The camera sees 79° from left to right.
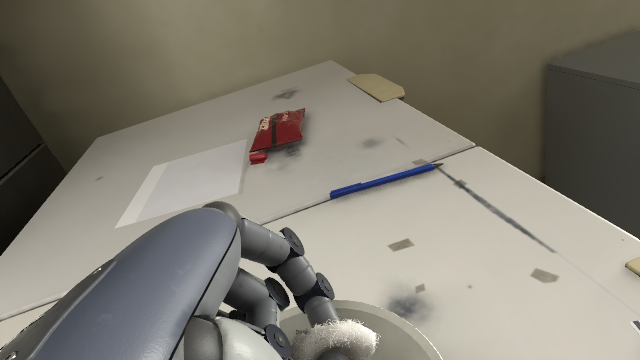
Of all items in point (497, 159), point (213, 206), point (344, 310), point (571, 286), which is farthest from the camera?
point (497, 159)

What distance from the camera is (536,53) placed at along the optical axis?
150.4 cm

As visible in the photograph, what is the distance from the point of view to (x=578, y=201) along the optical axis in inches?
63.54

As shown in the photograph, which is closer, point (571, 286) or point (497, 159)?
point (571, 286)

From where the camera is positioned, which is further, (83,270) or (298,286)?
(83,270)

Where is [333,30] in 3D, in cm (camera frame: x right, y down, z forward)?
(4.5, -49.5, 128.9)

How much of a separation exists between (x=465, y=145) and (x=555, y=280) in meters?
0.238

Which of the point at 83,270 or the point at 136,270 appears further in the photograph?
the point at 83,270

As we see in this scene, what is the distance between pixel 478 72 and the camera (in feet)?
4.856

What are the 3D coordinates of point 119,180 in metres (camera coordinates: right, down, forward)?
(-0.370, 0.001, 0.720)

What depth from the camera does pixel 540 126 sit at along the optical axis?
1657 mm

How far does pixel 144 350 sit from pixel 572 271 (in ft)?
1.028

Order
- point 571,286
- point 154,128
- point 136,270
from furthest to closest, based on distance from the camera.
point 154,128 > point 571,286 > point 136,270

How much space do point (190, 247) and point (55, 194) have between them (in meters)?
0.794

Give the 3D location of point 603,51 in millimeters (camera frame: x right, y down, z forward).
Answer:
(1068, -484, 1467)

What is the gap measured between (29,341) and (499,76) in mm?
1674

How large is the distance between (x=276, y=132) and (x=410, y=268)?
1.252 ft

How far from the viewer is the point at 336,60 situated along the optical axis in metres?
1.334

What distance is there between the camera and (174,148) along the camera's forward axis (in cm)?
79.5

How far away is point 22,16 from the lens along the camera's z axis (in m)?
1.077

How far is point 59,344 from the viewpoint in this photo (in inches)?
2.92

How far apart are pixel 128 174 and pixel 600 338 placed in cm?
73.5

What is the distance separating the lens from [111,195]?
667 mm
